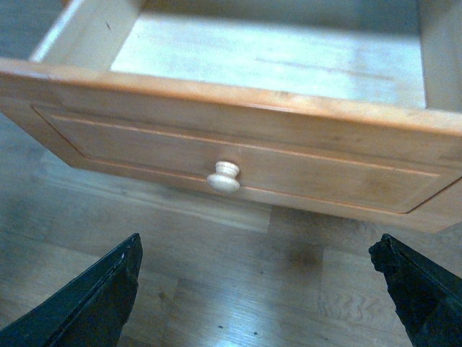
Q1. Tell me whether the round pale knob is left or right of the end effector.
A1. Left

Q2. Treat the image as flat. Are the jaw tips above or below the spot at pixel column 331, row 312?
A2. Above

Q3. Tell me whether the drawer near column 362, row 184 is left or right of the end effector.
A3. Right

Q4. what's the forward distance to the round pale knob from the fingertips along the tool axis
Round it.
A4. 11 centimetres

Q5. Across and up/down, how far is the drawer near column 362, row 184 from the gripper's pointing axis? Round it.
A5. Right: 8 centimetres and down: 4 centimetres

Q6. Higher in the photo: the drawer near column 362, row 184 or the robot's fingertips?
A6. The drawer near column 362, row 184

